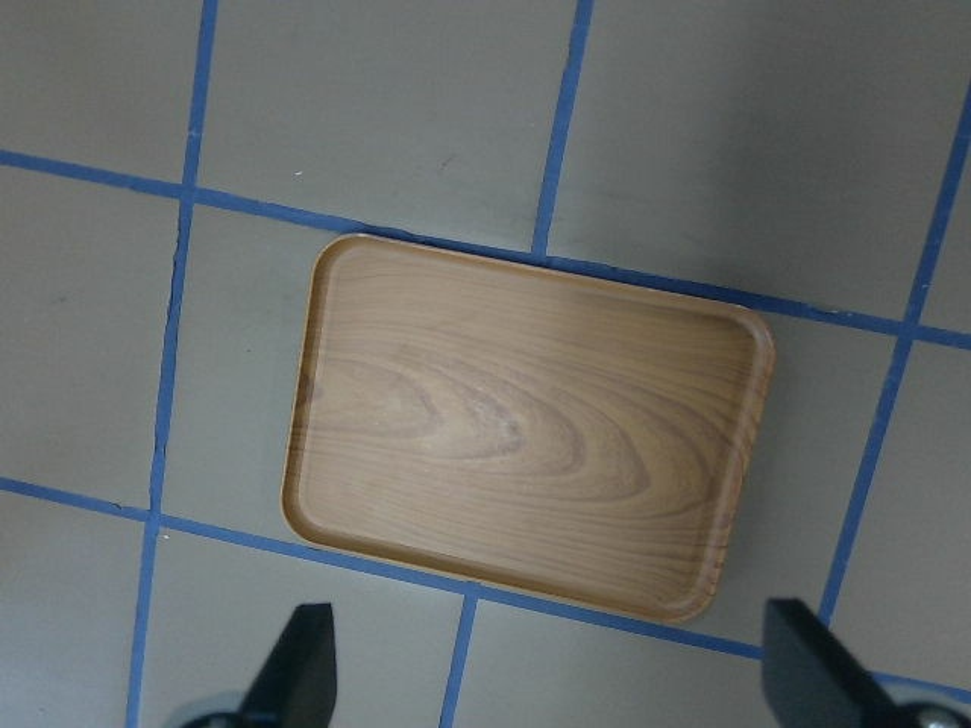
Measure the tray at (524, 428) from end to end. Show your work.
Physical size ≈ 30.7 cm
Edge pixels: (300, 381), (742, 473)
Apparent size = √((742 - 300)² + (473 - 381)²) = 451 px
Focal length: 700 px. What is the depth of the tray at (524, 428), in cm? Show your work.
Depth = focal length × physical size / apparent size = 700 × 30.7 / 451 = 47.6 cm
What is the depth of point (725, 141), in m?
0.442
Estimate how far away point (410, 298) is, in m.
0.473
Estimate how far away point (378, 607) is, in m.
0.514
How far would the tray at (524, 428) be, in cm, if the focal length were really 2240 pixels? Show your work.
Depth = focal length × physical size / apparent size = 2240 × 30.7 / 451 = 152.5 cm
